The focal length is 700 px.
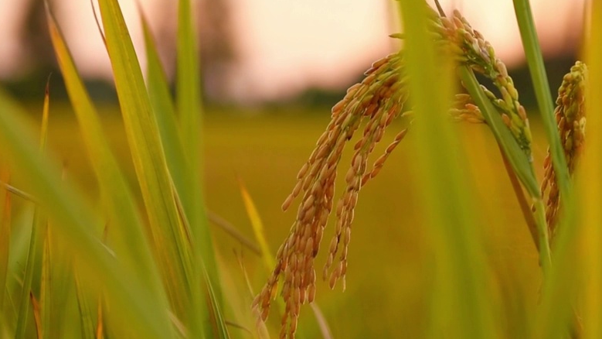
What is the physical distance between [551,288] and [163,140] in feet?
1.05

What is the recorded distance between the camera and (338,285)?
8.76 ft

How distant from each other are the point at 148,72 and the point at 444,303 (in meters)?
0.37

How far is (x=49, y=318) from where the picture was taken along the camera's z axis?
642mm

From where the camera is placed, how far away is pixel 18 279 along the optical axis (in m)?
0.79

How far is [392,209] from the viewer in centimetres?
560

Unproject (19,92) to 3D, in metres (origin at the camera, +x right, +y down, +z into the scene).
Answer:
(-10.57, -2.89, 27.30)

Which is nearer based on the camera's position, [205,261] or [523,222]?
[205,261]

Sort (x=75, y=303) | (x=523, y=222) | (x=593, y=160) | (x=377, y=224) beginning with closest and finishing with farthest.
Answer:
1. (x=593, y=160)
2. (x=523, y=222)
3. (x=75, y=303)
4. (x=377, y=224)

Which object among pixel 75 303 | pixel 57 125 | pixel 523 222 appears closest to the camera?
pixel 523 222

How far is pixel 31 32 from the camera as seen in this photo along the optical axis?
114 ft

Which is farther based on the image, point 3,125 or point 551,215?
point 551,215

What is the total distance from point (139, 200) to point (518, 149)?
319cm

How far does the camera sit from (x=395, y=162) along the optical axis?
8529mm

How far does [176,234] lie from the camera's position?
507 millimetres

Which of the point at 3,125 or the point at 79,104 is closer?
the point at 3,125

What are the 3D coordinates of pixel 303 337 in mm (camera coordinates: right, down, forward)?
(3, 203, 846)

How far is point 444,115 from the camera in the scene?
252mm

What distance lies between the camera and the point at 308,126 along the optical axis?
2403 cm

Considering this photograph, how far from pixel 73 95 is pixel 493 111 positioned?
297mm

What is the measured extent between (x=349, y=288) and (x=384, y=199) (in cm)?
409

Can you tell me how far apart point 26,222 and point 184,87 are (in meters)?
0.60

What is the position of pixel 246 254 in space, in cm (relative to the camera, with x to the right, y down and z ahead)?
(-24, 38, 318)
